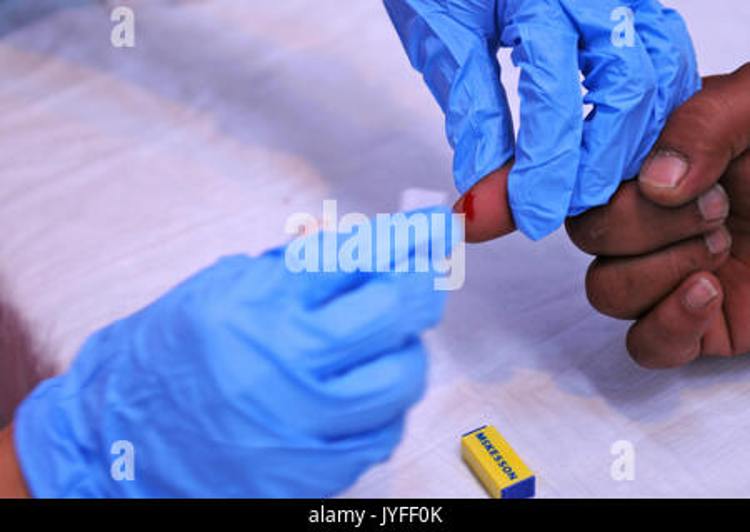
Query: Any idea how wide the blue and yellow box at [497, 464] is? Measure in centimetres.
Result: Around 1.6cm.
Query: what is distance between the blue and yellow box at [497, 464] and the blue latex glove at [240, 384]
Measure in centimetres.
Result: Around 12.0cm.
